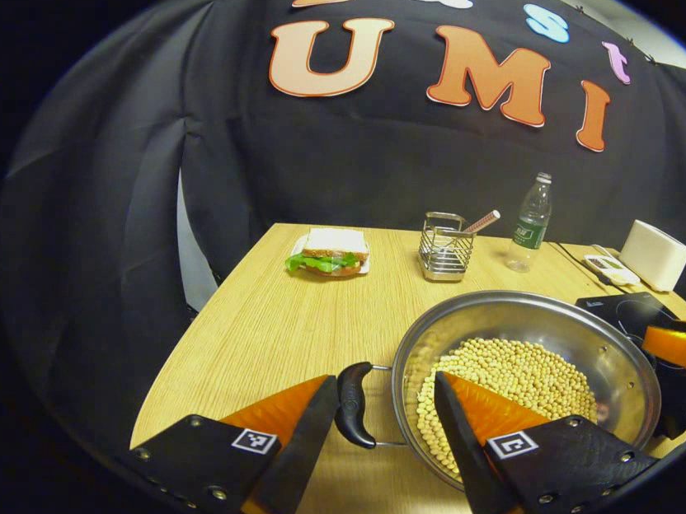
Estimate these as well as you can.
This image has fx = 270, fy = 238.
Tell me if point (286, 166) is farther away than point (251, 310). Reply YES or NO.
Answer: YES
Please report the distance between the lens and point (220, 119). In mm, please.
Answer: 608
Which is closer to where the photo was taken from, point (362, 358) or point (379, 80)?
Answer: point (362, 358)
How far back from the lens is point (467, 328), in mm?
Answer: 249
